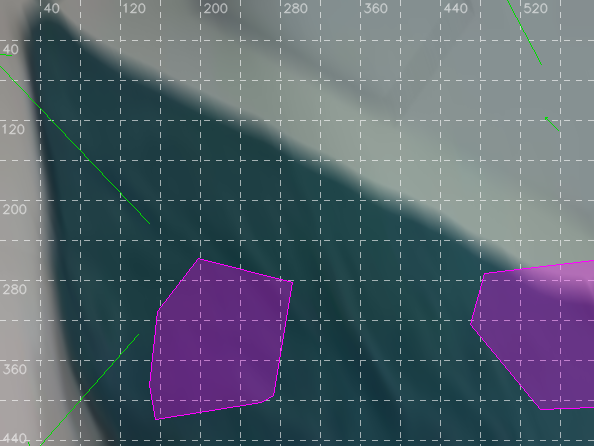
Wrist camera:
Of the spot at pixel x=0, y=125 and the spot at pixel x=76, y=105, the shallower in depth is the spot at pixel x=0, y=125.
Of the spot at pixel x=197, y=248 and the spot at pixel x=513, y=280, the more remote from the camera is the spot at pixel x=513, y=280.
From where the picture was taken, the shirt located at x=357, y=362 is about 44 centimeters away.
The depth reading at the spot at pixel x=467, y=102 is 105 centimeters.
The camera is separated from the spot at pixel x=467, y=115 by 105 centimeters.
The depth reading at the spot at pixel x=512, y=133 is 108 centimeters.
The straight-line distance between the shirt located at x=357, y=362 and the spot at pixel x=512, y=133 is 70 centimeters.
